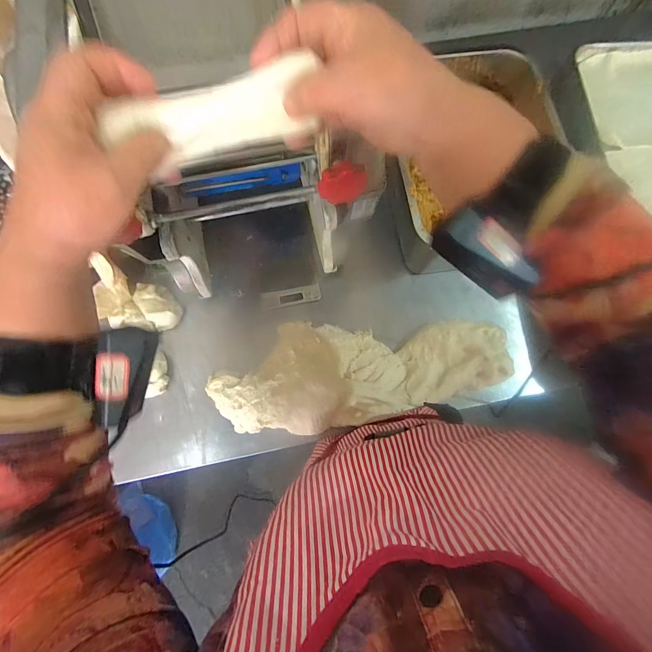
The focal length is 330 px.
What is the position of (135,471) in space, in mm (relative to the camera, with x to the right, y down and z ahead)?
(-294, 224, 510)

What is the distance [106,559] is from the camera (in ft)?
0.697

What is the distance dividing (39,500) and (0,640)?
0.213 ft

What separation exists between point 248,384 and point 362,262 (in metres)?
0.311

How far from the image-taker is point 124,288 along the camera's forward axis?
560 millimetres

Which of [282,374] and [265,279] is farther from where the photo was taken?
[265,279]

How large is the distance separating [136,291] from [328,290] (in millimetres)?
348

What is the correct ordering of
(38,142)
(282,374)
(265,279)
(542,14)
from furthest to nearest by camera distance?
(542,14), (265,279), (282,374), (38,142)

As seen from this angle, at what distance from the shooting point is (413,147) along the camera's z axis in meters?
0.223

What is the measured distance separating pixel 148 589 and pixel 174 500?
3.785ft

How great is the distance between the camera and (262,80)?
221 mm

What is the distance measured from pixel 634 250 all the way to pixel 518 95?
522 millimetres

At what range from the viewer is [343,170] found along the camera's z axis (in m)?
0.283

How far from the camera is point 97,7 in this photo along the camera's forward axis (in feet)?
1.000

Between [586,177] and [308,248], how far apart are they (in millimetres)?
451

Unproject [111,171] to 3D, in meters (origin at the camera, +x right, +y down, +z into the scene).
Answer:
(-0.125, -0.090, 0.193)

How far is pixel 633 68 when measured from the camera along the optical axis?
576 mm

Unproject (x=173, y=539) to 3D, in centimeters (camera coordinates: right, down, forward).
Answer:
(-53.1, 74.0, 114.7)

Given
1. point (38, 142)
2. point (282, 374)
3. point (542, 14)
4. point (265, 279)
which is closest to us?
point (38, 142)

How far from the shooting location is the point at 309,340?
1.810ft

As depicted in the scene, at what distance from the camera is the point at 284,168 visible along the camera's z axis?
19.36 inches

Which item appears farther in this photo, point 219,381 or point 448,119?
point 219,381

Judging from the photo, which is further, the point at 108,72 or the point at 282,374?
the point at 282,374
